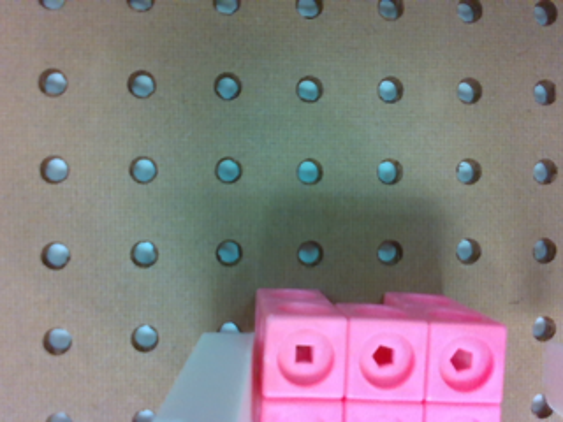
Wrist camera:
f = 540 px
**Question:** what is distance of point column 285, row 145 to the camera
Measure in centimetres.
**Answer:** 16.6 cm

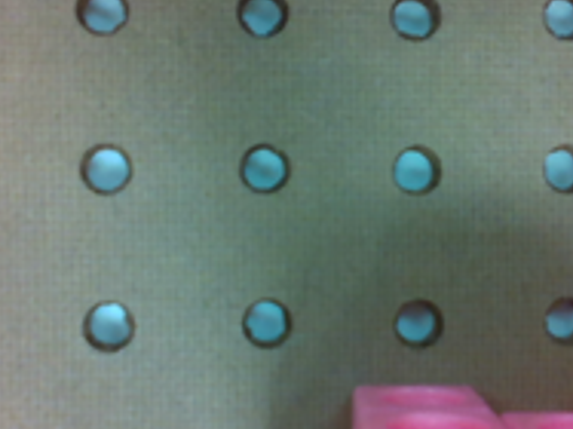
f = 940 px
**Question:** what is distance of point column 32, row 99 to the camera
Measure in centimetres.
**Answer:** 15.2 cm

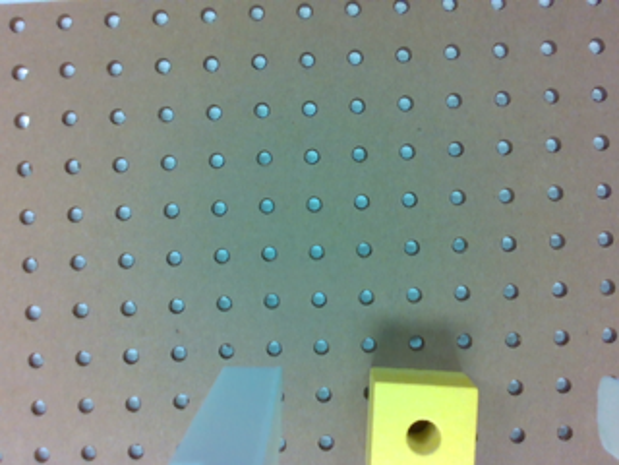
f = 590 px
**Question:** what is distance of point column 70, row 442 to the camera
Measure in centimetres.
**Answer:** 32.0 cm

